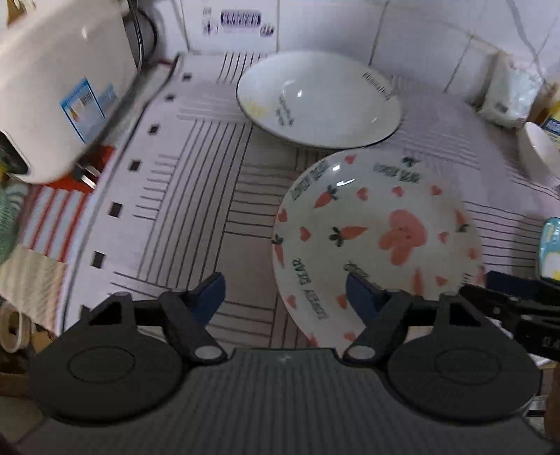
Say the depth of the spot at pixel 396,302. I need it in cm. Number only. 8.6
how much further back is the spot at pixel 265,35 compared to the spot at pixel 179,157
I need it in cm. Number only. 6.1
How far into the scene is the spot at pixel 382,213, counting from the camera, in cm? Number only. 25.1
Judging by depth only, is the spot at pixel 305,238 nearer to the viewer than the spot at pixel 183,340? No
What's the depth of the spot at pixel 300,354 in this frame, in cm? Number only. 6.1
